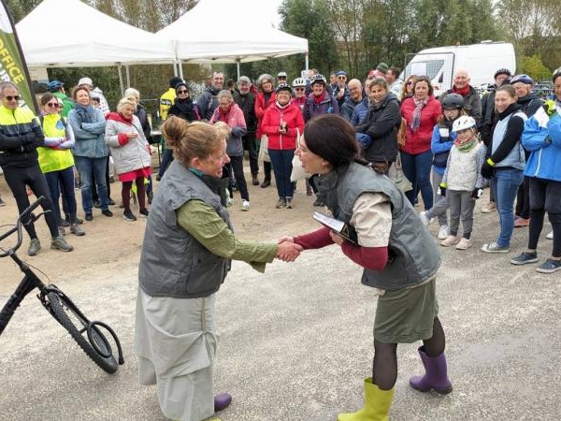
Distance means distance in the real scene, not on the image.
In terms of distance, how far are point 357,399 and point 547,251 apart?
339cm

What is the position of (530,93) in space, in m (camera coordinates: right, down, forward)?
(2.94, -1.38, 5.79)

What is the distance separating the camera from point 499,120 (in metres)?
5.31

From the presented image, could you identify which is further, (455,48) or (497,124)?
(455,48)

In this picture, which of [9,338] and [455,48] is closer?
[9,338]

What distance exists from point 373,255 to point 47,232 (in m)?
5.62

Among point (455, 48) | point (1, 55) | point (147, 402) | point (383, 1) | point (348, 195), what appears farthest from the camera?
point (383, 1)

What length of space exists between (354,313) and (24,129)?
13.4 feet

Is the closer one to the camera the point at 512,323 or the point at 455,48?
the point at 512,323

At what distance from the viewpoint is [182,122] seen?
250cm

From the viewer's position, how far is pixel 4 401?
3.01 meters

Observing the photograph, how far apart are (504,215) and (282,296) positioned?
2.62m

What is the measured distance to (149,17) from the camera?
81.5ft

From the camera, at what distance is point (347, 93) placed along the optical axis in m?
9.31

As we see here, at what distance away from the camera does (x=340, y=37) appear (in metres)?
26.3

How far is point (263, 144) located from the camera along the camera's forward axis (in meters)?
8.43

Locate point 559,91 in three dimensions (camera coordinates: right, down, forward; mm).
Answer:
(2465, -1053, 4362)

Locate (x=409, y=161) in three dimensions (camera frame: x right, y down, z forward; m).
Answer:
(1.68, -0.64, 6.42)

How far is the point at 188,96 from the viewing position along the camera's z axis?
822 centimetres

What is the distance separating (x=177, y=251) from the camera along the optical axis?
235 centimetres

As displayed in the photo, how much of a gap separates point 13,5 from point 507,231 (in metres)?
21.7

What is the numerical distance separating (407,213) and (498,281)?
2699 millimetres

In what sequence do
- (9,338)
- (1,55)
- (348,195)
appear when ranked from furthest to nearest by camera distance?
(1,55) → (9,338) → (348,195)
